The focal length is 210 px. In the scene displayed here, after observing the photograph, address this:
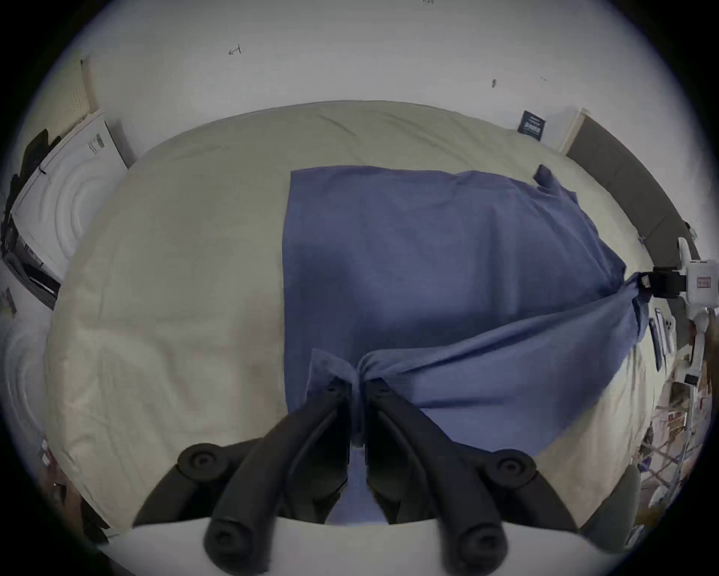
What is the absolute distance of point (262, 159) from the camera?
0.281 meters

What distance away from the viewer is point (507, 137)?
0.482 metres

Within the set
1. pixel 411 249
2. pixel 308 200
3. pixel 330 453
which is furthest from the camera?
pixel 308 200

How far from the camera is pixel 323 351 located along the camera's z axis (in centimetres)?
14.4

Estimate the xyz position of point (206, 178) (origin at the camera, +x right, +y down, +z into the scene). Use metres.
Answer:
(-0.253, -0.182, 0.259)

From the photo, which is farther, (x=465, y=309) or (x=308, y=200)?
(x=308, y=200)

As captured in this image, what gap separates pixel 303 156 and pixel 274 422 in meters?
0.340

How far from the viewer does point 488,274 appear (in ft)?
0.624

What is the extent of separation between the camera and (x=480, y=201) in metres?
0.244

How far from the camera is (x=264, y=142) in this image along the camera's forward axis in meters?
0.319

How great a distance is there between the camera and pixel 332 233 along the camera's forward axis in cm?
20.3

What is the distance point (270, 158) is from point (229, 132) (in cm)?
29.0

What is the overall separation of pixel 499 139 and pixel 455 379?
27.39 inches

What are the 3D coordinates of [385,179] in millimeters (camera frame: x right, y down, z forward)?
(33, -143, 255)

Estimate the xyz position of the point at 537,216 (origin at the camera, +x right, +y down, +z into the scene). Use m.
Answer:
(0.273, -0.111, 0.239)

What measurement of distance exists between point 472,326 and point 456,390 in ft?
0.186

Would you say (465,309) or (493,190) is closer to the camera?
(465,309)

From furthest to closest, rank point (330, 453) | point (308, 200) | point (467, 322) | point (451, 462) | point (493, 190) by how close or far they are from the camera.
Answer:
1. point (493, 190)
2. point (308, 200)
3. point (467, 322)
4. point (330, 453)
5. point (451, 462)

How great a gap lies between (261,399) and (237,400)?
2.0cm

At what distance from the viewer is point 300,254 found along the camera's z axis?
18.7 centimetres

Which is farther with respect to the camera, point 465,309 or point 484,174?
point 484,174

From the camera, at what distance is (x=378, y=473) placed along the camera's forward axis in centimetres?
7.0
